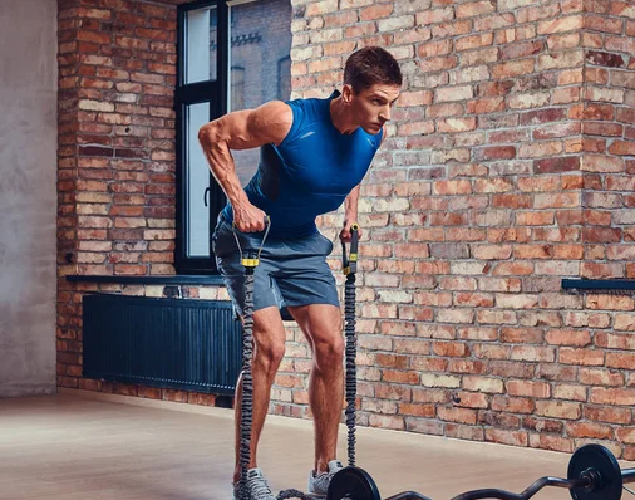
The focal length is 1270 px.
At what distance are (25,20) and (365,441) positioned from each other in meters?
3.53

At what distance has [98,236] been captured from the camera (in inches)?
301

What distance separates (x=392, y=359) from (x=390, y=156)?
0.93 m

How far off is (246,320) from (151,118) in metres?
4.13

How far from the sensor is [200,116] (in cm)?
787

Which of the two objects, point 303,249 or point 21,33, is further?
point 21,33

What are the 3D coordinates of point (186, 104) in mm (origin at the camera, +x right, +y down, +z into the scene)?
(-821, -907, 7945)

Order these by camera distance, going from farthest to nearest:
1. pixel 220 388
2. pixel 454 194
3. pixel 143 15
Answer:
pixel 143 15 → pixel 220 388 → pixel 454 194

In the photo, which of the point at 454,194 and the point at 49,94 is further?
the point at 49,94

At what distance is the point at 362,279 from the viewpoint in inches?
233

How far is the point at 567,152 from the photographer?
5084 millimetres

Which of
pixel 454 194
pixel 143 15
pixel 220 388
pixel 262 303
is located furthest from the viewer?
pixel 143 15

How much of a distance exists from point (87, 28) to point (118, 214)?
1.13 meters

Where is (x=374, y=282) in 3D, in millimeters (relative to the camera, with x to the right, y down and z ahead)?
(264, 148, 5864)

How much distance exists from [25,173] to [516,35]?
345 cm

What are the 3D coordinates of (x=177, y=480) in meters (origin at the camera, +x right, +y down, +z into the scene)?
(-0.51, 0.85, 4.65)

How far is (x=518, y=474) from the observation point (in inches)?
189

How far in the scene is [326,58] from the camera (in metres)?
6.14

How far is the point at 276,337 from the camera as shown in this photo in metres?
4.09

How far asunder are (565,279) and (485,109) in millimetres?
845

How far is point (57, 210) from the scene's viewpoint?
7711mm

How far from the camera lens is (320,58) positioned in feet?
20.3

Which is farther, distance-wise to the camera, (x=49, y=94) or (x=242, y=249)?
(x=49, y=94)
